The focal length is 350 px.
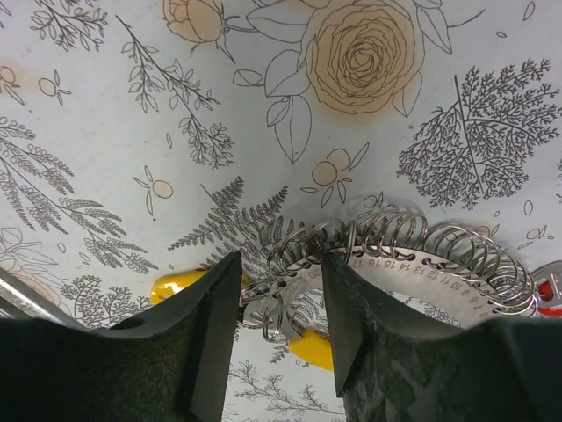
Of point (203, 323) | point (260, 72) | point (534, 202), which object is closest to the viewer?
point (203, 323)

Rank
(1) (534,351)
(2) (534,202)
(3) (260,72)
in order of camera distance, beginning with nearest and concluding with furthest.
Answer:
(1) (534,351), (3) (260,72), (2) (534,202)

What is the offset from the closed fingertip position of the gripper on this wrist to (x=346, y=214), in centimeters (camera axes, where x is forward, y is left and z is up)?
(0.1, -2.8, 1.9)

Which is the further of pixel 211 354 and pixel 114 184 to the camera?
pixel 114 184

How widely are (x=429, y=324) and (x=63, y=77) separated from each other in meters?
0.135

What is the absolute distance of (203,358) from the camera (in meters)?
0.078

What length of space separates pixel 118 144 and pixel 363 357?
0.372 feet

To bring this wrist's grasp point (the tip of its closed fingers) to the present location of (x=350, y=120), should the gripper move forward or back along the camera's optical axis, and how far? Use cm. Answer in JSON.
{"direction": "back", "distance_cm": 2.1}

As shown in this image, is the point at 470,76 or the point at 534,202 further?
the point at 534,202

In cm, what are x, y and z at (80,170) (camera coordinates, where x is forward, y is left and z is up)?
(13.5, 8.1, 1.7)

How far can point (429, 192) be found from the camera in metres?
0.146

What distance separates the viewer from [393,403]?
2.43 inches

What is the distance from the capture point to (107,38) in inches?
4.38

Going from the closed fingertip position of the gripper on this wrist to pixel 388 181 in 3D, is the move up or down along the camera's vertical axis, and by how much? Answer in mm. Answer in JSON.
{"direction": "up", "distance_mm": 32}

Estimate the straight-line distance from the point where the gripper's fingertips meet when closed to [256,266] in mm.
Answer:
20

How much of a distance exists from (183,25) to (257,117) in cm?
3.8

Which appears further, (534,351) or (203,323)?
(203,323)

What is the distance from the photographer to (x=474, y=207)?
0.151m

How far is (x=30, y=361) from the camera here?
0.032 meters

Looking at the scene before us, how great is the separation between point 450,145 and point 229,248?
10.3 cm

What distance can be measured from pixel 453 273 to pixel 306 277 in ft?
0.233

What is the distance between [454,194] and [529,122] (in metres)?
0.038

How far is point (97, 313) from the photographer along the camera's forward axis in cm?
17.6

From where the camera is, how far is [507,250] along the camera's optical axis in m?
0.165

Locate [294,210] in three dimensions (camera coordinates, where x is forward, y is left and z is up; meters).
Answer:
(0.148, -0.005, 0.002)

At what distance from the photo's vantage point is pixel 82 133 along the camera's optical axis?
0.127 m

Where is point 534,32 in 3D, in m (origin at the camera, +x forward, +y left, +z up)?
(0.115, -0.085, 0.062)
